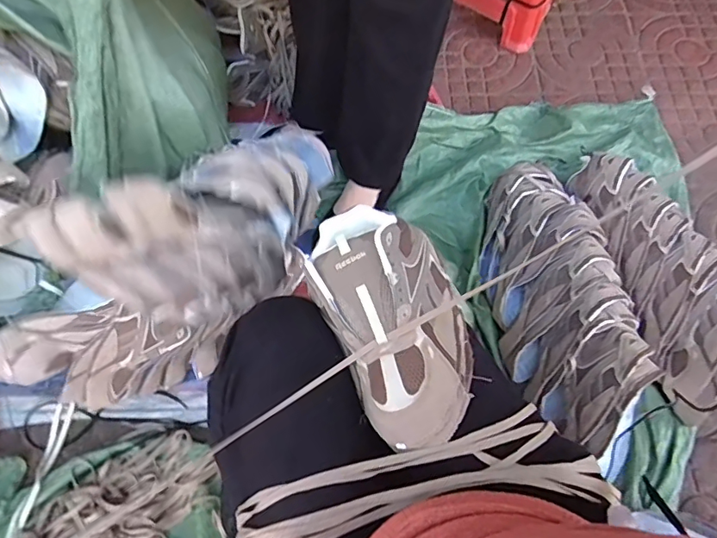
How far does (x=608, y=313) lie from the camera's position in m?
0.764

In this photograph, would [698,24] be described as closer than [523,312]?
No

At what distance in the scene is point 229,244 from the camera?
636 mm

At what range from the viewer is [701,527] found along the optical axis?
0.679 meters

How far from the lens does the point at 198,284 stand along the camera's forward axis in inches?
24.58

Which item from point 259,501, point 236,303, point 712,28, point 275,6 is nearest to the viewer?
point 259,501

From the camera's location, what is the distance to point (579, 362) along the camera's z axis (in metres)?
0.772

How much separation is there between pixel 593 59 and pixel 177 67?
0.915 meters

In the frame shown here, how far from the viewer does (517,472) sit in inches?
18.07

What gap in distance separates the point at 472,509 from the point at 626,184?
26.80 inches

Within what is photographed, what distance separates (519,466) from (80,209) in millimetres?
541

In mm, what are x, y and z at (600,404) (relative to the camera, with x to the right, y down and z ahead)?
(354, 199, 739)

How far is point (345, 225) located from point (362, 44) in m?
0.311

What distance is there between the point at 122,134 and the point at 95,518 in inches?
22.14

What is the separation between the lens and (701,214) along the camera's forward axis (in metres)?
0.998

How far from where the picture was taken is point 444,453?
1.547ft

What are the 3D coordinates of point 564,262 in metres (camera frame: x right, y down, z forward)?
(0.334, -0.010, 0.816)

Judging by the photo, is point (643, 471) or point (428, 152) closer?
point (643, 471)

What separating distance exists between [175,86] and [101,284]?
335 millimetres

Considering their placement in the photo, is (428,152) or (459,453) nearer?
(459,453)

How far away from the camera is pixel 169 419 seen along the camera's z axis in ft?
2.790

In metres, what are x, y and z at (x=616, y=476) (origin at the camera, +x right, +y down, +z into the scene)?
(0.418, 0.336, 0.818)

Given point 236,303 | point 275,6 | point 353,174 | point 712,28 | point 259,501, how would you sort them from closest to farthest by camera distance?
point 259,501 < point 236,303 < point 353,174 < point 275,6 < point 712,28
